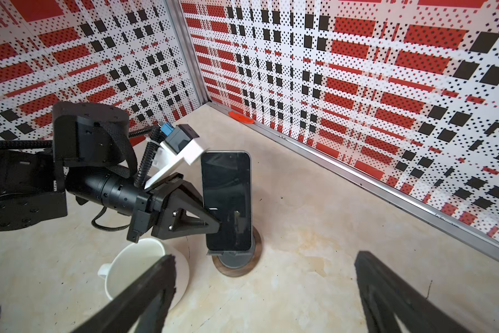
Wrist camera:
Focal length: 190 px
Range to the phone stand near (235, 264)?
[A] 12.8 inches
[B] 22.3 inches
[A]

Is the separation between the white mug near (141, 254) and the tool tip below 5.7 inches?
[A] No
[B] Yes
[A]

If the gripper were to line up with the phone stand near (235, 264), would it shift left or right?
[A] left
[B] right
[A]

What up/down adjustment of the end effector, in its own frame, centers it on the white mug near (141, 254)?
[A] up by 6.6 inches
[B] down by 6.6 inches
[B]

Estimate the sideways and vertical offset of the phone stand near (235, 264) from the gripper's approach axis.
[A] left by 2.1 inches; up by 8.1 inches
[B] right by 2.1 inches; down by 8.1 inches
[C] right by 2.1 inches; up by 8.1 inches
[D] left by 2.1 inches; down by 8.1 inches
[D]

